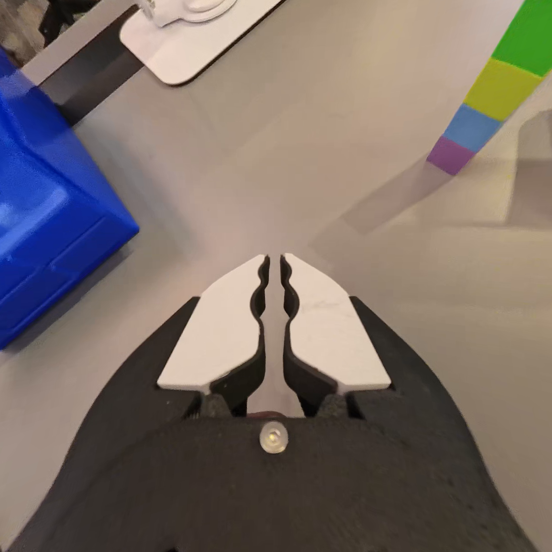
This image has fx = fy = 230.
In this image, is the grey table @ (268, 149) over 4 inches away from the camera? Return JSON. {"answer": true}
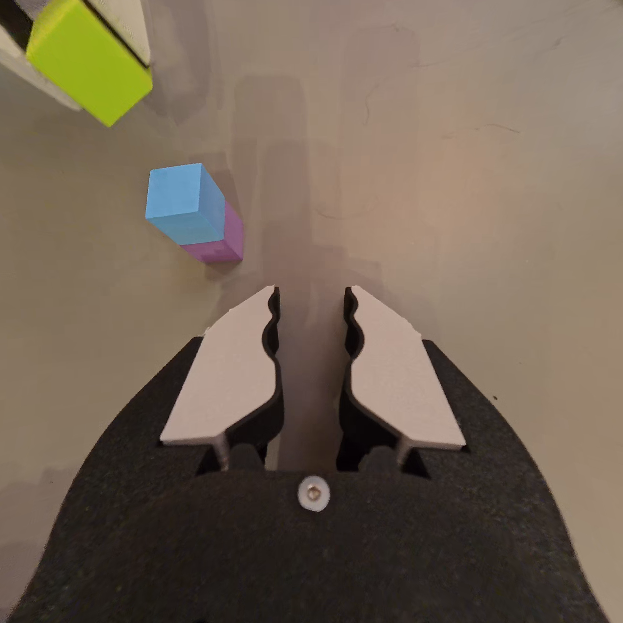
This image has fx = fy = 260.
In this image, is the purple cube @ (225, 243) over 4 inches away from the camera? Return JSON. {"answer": true}
